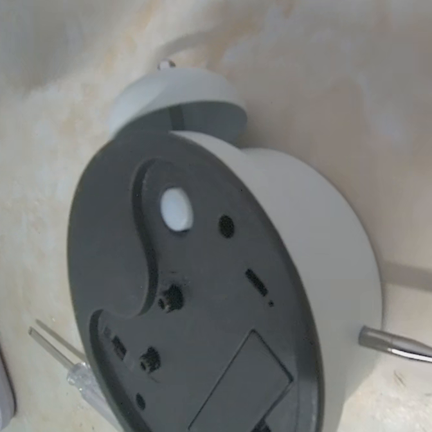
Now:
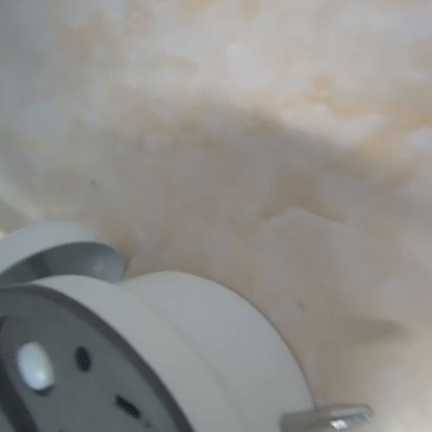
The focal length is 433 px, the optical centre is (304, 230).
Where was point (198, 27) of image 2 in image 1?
[116, 75]
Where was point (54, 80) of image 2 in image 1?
[65, 158]
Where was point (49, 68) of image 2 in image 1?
[61, 153]
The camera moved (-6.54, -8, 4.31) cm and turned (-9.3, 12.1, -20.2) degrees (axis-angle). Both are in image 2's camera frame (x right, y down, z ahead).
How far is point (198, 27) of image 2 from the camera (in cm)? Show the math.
In image 1: (116, 75)
Lens distortion: small, but non-square pixels can throw off triangulation
Depth by eye: about 13.5 cm
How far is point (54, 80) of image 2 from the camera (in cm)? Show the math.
In image 1: (65, 158)
Lens distortion: small, but non-square pixels can throw off triangulation
Depth by eye: about 17.1 cm
